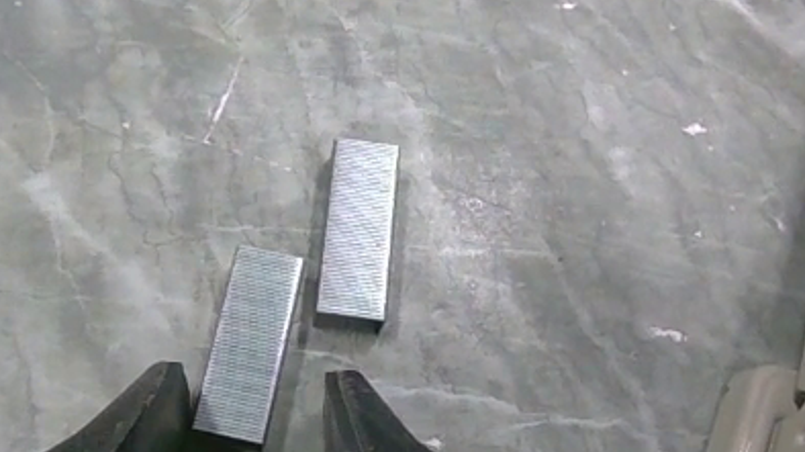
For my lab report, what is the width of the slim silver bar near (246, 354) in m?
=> ~0.012 meters
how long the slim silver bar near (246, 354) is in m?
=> ~0.034 meters
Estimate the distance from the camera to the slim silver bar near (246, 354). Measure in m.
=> ~0.155 meters
